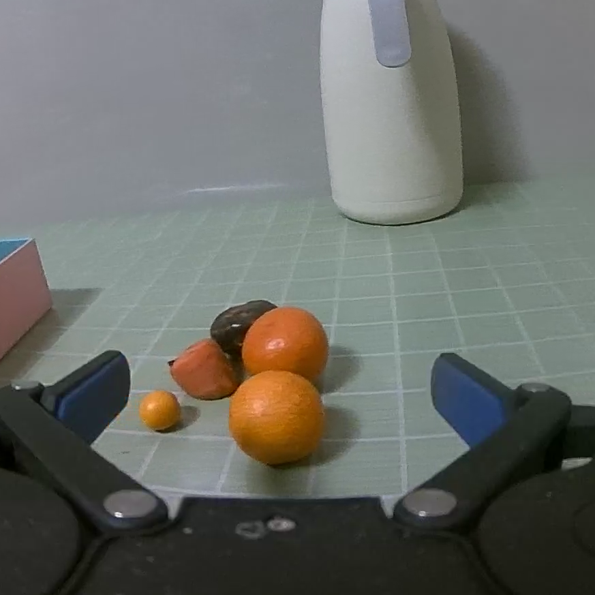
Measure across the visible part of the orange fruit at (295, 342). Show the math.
Physical span ~ 4.0 cm
Edge pixels: (244, 337), (328, 346)
Span in the image = sqrt((328 - 244)**2 + (346 - 337)**2) = 84 px
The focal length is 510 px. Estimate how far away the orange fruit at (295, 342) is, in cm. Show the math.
Distance from the camera = focal length * physical span / span in the image = 510 * 4.0 / 84 = 24.3 cm
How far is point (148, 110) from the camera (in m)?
0.600
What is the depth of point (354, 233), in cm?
44.9
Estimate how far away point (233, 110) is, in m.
0.583
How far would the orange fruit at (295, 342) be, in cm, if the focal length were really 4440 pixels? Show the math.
Distance from the camera = focal length * physical span / span in the image = 4440 * 4.0 / 84 = 211.4 cm
